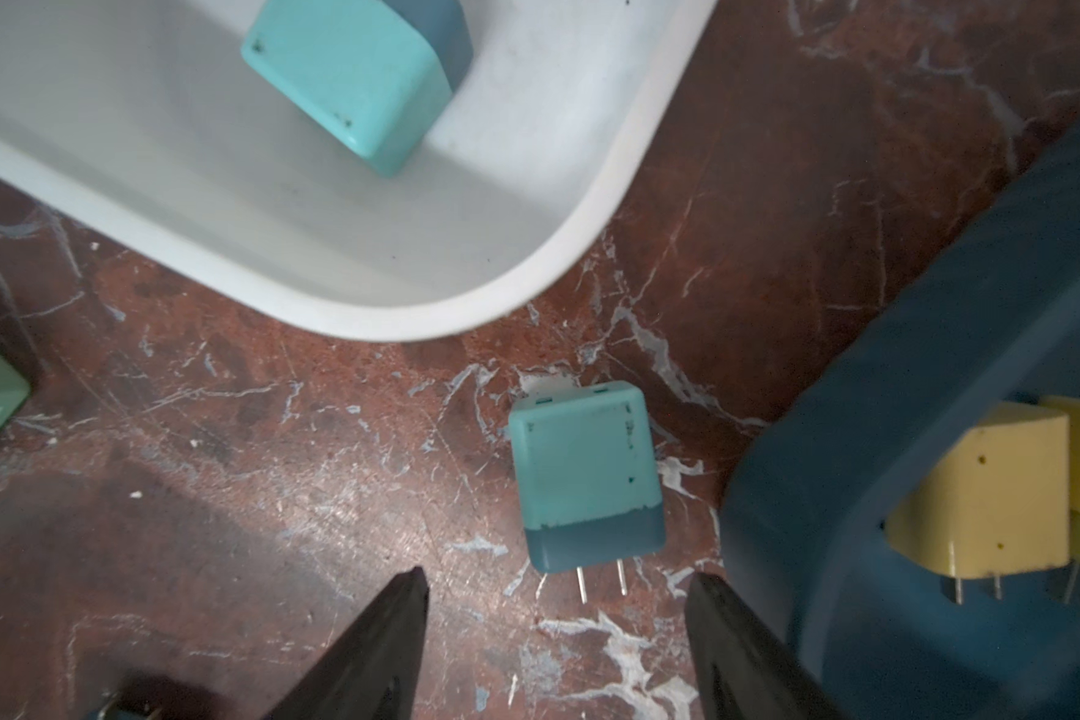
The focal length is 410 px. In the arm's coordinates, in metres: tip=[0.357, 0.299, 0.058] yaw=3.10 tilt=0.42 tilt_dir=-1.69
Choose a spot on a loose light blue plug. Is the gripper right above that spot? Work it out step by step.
Loose light blue plug: pixel (588, 482)
Spot straight below the gripper: (553, 542)
Error right in the image ≈ 0.009 m
Error up in the image ≈ 0.016 m
Image right, in the arm's axes = (cos(yaw), sin(yaw)) = (cos(3.10), sin(3.10)) = (-0.999, 0.042)
Image up, in the arm's axes = (-sin(yaw), cos(yaw)) = (-0.042, -0.999)
Move = error right · image right + error up · image up = 0.009 · (-0.999, 0.042) + 0.016 · (-0.042, -0.999) = (-0.010, -0.016) m
Goal = tip + move = (0.357, 0.299) + (-0.010, -0.016) = (0.347, 0.283) m
Length of the move = √((-0.010)² + (-0.016)²) = 0.019 m
Lined up (within 0.02 m)? 0.019 < 0.02, so yes
